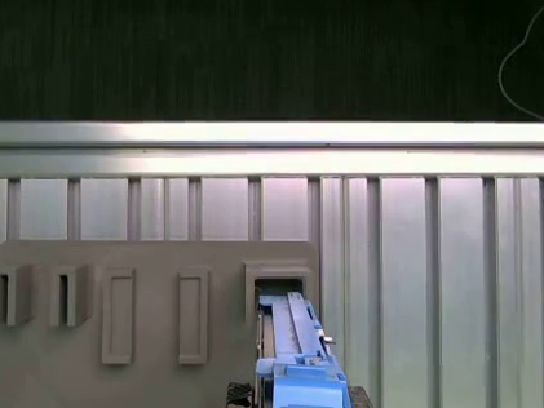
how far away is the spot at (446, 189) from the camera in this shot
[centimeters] 34.7
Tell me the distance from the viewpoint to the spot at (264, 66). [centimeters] 114.3
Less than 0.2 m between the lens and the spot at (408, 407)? no
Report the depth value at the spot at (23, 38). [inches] 44.0
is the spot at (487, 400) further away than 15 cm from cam yes
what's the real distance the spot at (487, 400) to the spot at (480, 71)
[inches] 39.2
